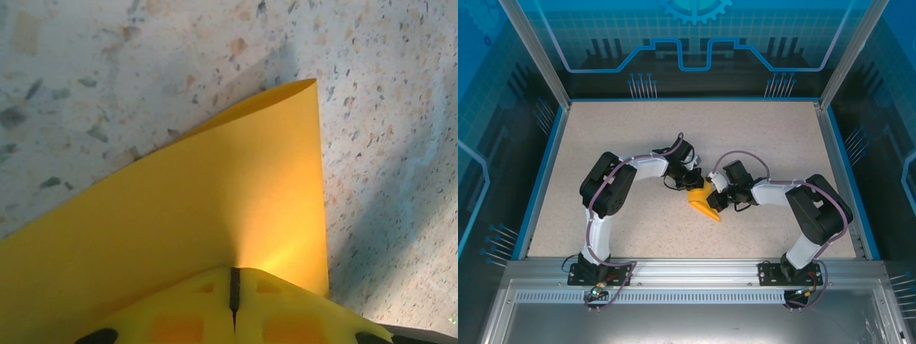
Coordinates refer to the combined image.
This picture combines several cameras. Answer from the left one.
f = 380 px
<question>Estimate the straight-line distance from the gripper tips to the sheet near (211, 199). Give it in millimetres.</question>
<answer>29 mm</answer>
